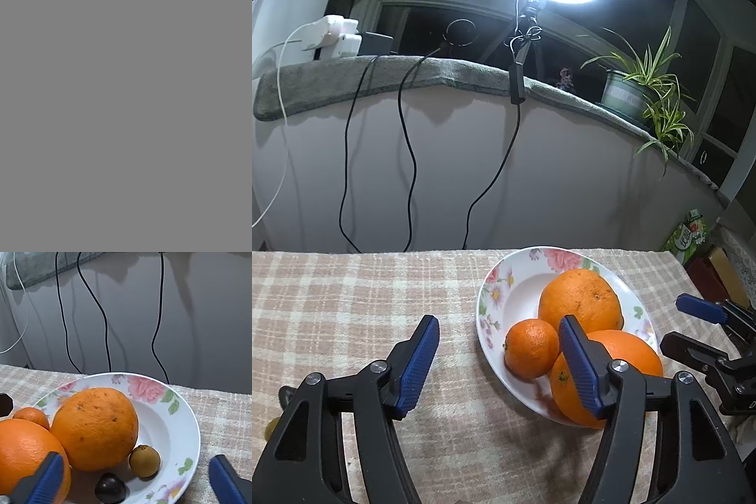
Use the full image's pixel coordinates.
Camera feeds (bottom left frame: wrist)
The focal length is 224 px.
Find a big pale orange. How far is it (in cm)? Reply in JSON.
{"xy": [94, 427], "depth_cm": 15.7}
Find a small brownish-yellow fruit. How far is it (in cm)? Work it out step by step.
Location: (144, 460)
Edge pixels: (130, 453), (158, 471)
Span in the image = sqrt((158 - 130)**2 + (471 - 453)**2) = 33 px
Physical span ~ 2.6 cm
Distance = focal length * physical span / span in the image = 224 * 2.6 / 33 = 17.6 cm
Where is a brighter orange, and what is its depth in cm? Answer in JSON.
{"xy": [17, 454], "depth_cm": 11.7}
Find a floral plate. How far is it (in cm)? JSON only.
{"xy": [171, 400], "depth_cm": 21.2}
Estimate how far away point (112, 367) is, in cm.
53.7
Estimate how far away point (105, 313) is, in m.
0.443
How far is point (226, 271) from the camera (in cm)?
29.9
